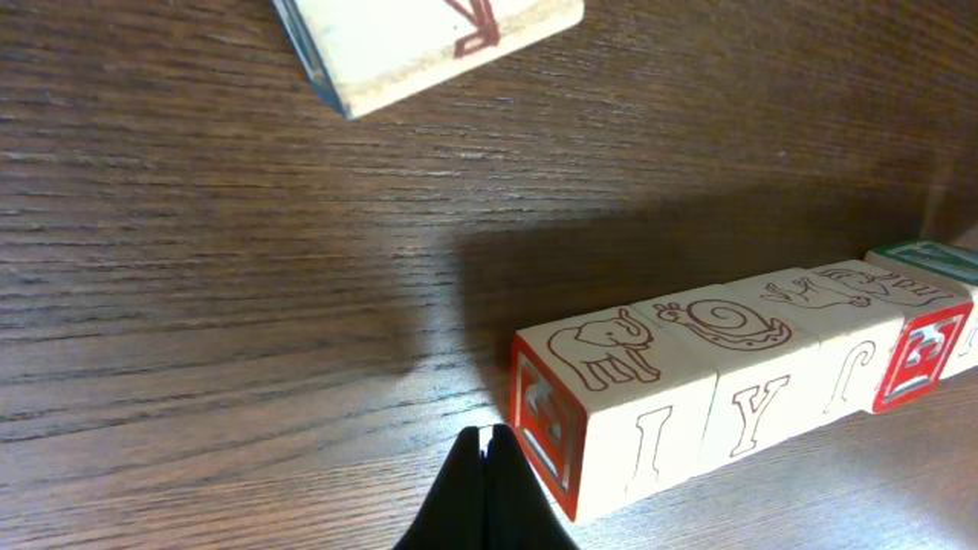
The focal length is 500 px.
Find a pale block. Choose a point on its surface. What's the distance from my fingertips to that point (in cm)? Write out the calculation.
Where the fingertips would meet: pixel (485, 451), depth ≈ 9.5 cm
Pale block: pixel (613, 387), depth ≈ 9.1 cm
Ahead = object depth - fingertip depth = 9.1 - 9.5 = -0.4 cm
Right of the fingertips ≈ 2.4 cm
Down from the fingertips ≈ -1.3 cm
Distance = √(ahead² + right² + down²) = √((-0.4)² + 2.4² + (-1.3)²) = 2.8 cm
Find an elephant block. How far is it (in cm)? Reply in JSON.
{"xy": [935, 310], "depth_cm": 12.3}
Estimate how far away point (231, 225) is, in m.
0.079
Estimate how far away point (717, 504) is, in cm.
18.2
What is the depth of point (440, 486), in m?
0.069
